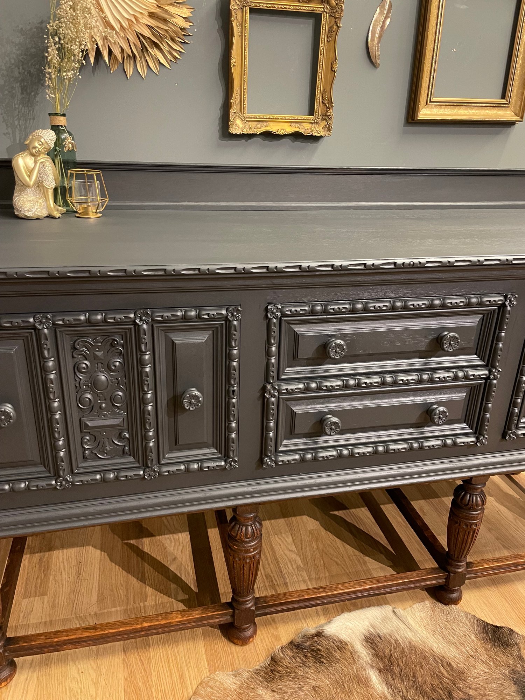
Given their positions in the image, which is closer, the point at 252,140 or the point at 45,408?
the point at 45,408

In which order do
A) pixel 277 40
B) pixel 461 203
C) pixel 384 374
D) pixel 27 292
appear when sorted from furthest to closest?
pixel 461 203, pixel 277 40, pixel 384 374, pixel 27 292

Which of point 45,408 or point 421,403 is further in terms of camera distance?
point 421,403

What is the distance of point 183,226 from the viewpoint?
1.36 metres

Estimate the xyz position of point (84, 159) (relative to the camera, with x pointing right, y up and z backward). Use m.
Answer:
(-0.50, 0.54, -1.52)

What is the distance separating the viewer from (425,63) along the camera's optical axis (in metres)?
1.62

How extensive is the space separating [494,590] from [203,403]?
1201mm

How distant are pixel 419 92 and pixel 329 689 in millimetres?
1699

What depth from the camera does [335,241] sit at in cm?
126

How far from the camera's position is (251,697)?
1.34 m

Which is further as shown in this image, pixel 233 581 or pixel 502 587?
pixel 502 587

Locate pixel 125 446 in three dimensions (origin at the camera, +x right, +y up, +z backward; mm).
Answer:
(-292, -205, -1146)

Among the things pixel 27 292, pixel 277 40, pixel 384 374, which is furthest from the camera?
pixel 277 40

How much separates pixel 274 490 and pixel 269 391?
27 centimetres

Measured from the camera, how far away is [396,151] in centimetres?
172

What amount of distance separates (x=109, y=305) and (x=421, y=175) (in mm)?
1193

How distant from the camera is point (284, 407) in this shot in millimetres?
1216

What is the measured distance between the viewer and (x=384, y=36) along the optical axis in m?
1.60

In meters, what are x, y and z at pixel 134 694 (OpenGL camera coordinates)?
(-0.32, -0.86, -1.36)

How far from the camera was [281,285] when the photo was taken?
3.58 feet

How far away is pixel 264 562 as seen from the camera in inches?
69.8

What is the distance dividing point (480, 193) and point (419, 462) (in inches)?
39.0

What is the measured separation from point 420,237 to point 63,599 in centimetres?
145
